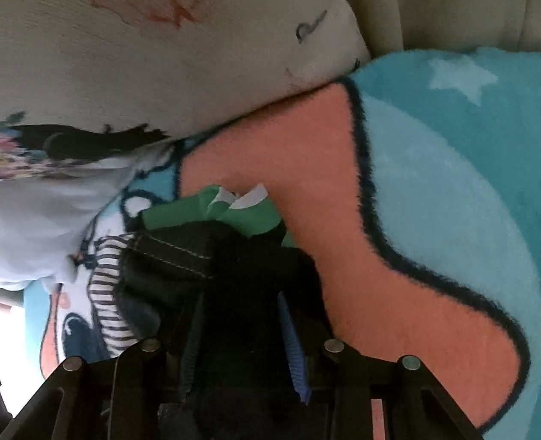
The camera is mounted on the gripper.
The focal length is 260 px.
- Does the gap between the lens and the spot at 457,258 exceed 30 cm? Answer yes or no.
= No
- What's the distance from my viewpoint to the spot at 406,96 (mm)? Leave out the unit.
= 140
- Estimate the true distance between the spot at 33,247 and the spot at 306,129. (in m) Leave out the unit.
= 0.26
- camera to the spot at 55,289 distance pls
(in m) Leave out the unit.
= 0.24
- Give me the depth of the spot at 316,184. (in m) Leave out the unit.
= 0.15
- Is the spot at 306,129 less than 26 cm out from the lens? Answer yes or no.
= Yes
